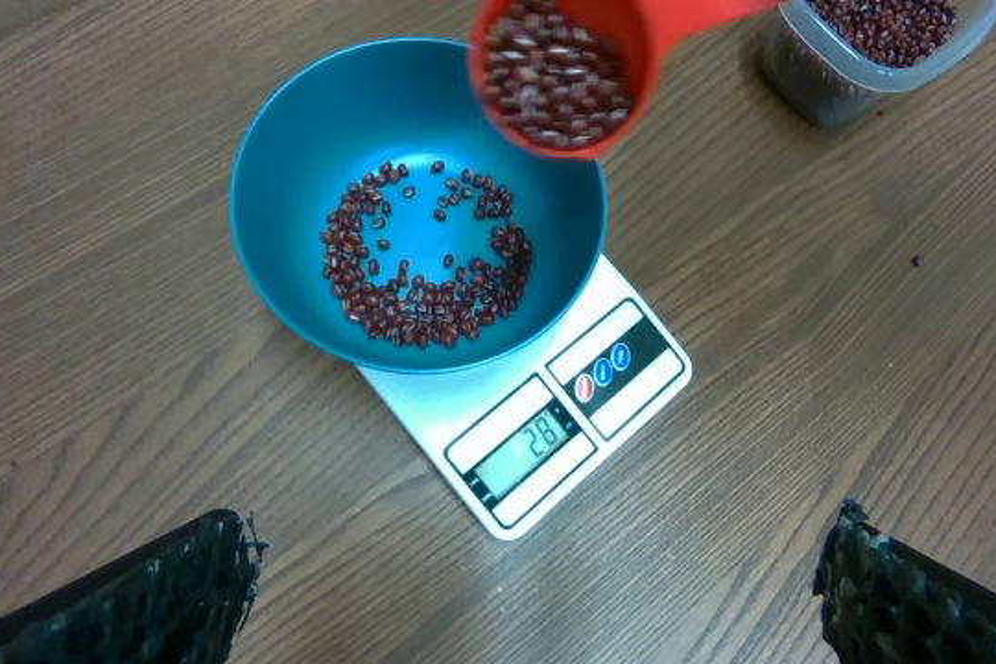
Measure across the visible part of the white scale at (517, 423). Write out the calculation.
Physical size ~ 15.1 cm
Edge pixels: (432, 459), (637, 294)
Size in the image = sqrt((637 - 432)**2 + (459 - 294)**2) = 263 px
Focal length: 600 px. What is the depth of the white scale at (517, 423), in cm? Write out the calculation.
Depth = focal length * physical size / size in the image = 600 * 15.1 / 263 = 34.4 cm
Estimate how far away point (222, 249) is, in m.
0.353
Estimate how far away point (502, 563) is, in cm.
32.5
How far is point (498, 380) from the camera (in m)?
0.330
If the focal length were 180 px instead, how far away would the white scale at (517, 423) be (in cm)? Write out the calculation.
Depth = focal length * physical size / size in the image = 180 * 15.1 / 263 = 10.3 cm
